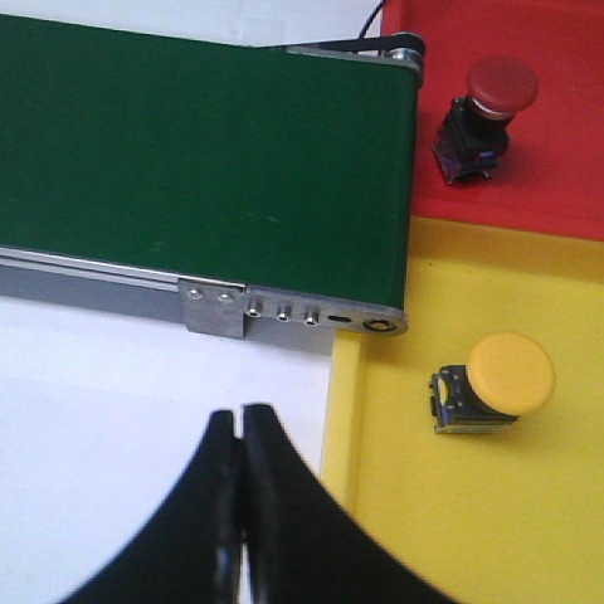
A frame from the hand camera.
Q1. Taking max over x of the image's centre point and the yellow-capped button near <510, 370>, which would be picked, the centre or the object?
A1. the object

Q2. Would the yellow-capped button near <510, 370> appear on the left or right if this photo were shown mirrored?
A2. left

